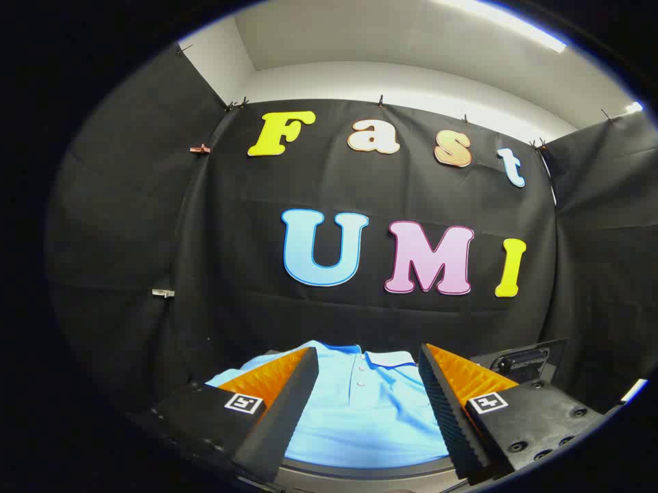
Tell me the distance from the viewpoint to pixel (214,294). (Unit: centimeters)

Pixel (214,294) sits about 87.2 cm away.

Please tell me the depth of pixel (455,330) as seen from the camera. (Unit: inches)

Pixel (455,330) sits about 28.9 in away.

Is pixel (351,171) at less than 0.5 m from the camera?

no

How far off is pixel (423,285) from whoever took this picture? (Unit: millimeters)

Roughly 775 mm from the viewpoint.

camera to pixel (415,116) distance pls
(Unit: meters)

I'd estimate 0.874 m.

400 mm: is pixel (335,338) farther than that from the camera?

yes

